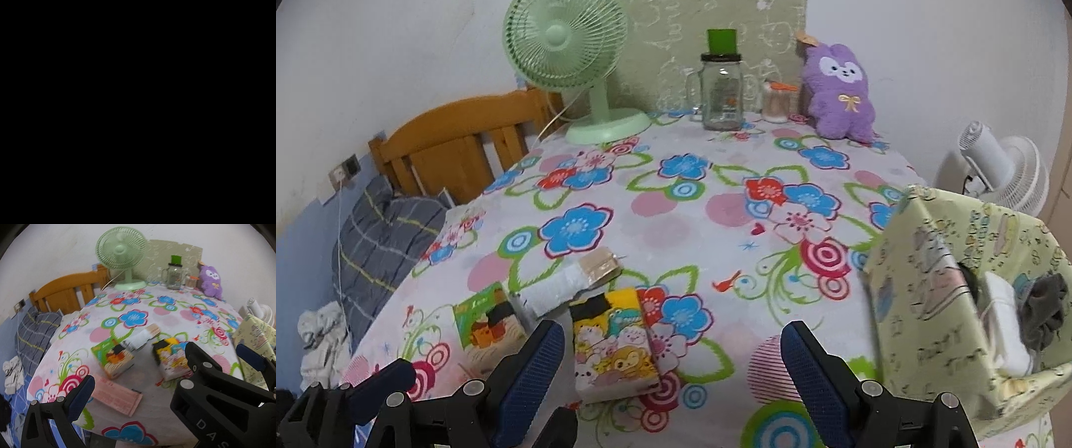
Operator: What is the depth value of the yellow cartoon tissue pack at (172, 361)? I need it in cm. Roughly is fine. Number only.
Robot: 17
Operator: What's the camera's distance to the flat pink pack at (117, 396)? I need it in cm. Roughly is fine. Number only.
Robot: 14
Operator: Say whether pixel (76, 330) sits closer to the lens than the white wrapped pack at (142, 337) does.
Robot: No
Operator: depth of the green-orange pack at (113, 361)
I need it in cm. Roughly is fine. Number only.
Robot: 17
Operator: quick check: pixel (117, 283) or pixel (192, 348) closer to cam?
Robot: pixel (192, 348)
Operator: Please compute the straight-line distance between the white wrapped pack at (142, 337) and the yellow cartoon tissue pack at (172, 361). I need it in cm. Roughly is fine. Number only.
Robot: 8
